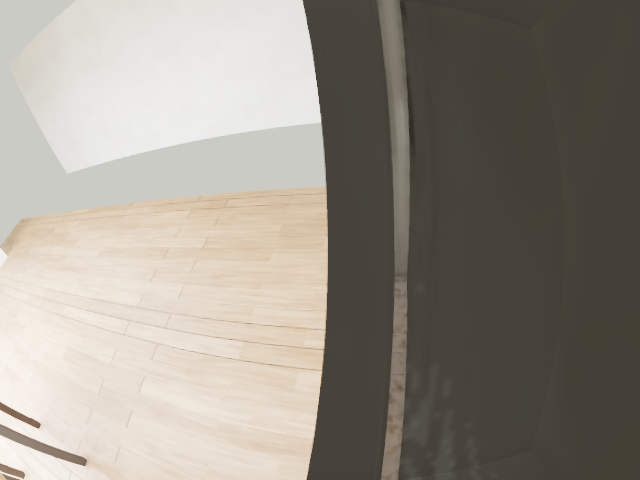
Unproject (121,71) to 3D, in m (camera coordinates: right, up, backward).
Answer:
(-2.895, 2.457, -3.432)

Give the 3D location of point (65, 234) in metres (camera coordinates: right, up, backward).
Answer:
(-3.508, 0.076, -3.292)

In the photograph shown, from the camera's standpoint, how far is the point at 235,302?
2.06 m

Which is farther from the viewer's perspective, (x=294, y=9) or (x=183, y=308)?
(x=294, y=9)

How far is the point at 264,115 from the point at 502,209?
406.2 centimetres

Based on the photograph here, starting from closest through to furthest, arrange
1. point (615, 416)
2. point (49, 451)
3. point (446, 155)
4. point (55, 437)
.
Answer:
point (615, 416), point (446, 155), point (49, 451), point (55, 437)

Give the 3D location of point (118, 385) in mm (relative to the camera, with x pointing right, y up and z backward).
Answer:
(-1408, -1017, -1694)

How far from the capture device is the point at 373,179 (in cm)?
6.4

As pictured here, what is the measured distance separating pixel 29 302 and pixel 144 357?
2.28 meters

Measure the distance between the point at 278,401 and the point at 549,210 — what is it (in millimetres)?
1702

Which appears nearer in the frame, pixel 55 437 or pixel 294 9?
pixel 55 437

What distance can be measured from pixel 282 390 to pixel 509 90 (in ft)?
5.66

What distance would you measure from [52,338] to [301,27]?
161.58 inches

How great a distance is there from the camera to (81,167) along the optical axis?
4.96m

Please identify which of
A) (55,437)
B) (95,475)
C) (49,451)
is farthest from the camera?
(55,437)

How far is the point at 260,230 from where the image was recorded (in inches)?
99.47

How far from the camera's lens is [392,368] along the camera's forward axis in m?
1.55

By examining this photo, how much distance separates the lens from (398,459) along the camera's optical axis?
1205 mm

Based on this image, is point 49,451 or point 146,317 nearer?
point 49,451

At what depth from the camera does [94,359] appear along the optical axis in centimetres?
186.5

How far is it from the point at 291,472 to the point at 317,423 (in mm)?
1679

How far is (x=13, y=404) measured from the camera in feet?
5.14

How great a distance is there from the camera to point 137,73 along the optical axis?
3.46m
